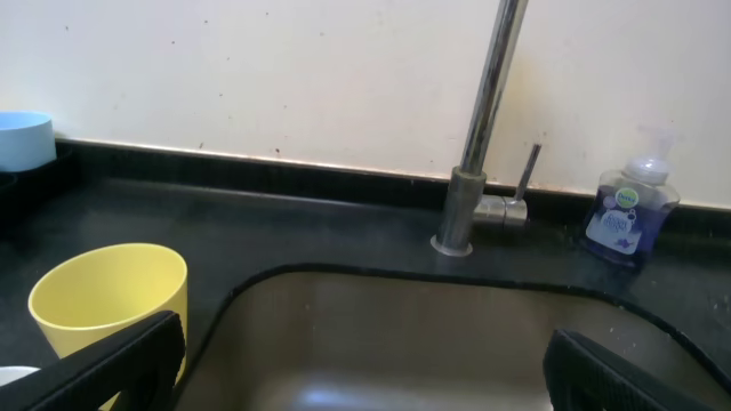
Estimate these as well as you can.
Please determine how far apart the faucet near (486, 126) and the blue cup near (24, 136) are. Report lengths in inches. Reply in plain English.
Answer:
Roughly 19.5 in in a straight line.
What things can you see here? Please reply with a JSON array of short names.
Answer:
["yellow cup", "light blue cup", "white rim of a cup or bowl", "metal faucet", "soap pump bottle", "sink", "black countertop", "white wall", "black gripper fingers"]
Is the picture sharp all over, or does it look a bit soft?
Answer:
It looks a bit soft, with fine details such as the small print on the label hard to read.
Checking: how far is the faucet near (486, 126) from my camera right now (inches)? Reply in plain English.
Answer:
Maybe 14.9 in.
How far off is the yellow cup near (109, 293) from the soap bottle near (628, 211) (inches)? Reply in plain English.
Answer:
roughly 21.1 in
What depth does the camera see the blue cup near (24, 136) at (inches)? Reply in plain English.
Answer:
16.0 in.
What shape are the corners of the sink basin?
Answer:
The visible corners of the basin are rounded.
